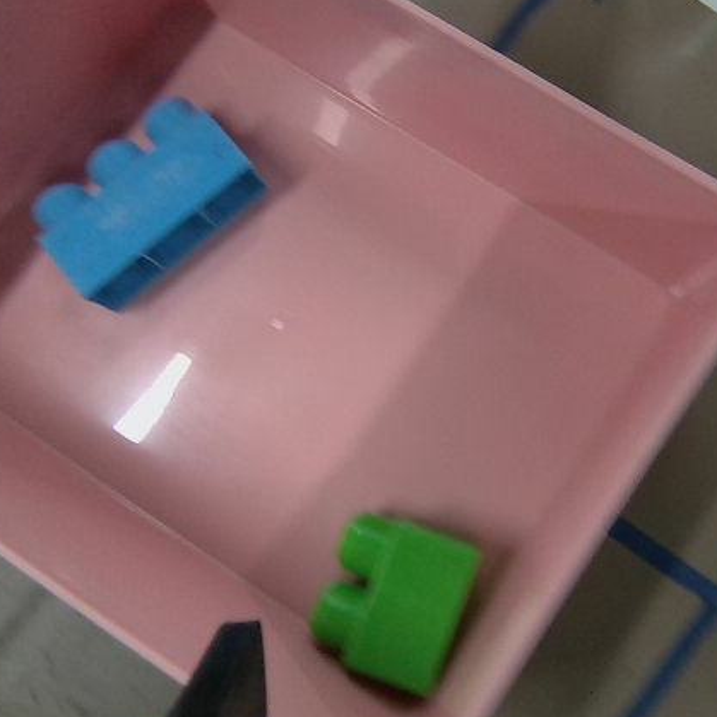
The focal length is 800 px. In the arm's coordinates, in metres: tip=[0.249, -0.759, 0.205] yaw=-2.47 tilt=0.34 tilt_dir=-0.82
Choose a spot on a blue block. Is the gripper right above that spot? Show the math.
Blue block: at (115, 237)
Spot straight below the gripper: (487, 581)
Error right in the picture: about -0.159 m
Error up in the picture: about 0.151 m
Picture right, in the arm's axes = (cos(yaw), sin(yaw)) = (cos(-2.47), sin(-2.47)) = (-0.783, -0.622)
Picture up, in the arm's axes = (-sin(yaw), cos(yaw)) = (0.622, -0.783)
Move = error right * picture right + error up * picture up = -0.159 * (-0.783, -0.622) + 0.151 * (0.622, -0.783) = (0.218, -0.019) m
New position = tip + move = (0.249, -0.759) + (0.218, -0.019) = (0.467, -0.778) m
Distance to move = sqrt(0.218^2 + (-0.019)^2) = 0.219 m
Lined up (within 0.02 m)? 0.219 >= 0.02, so no
